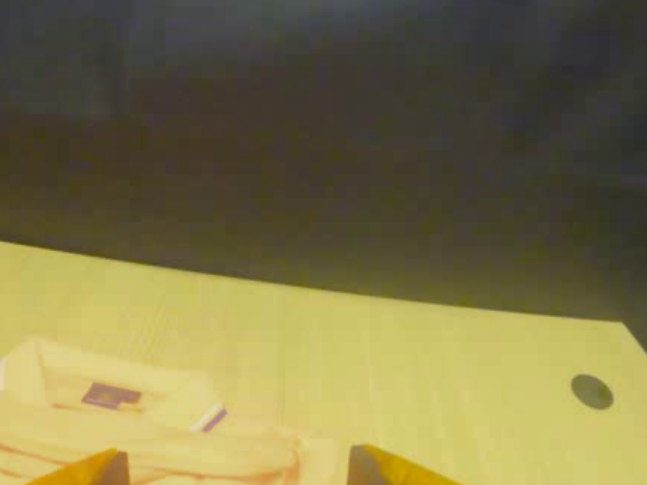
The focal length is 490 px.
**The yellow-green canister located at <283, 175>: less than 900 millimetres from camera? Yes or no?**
No yellow-green canister in this image

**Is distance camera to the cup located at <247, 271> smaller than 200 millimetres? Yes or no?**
Not in view

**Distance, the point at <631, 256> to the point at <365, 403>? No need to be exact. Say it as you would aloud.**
Three hundred seventy millimetres

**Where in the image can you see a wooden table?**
<448, 382>

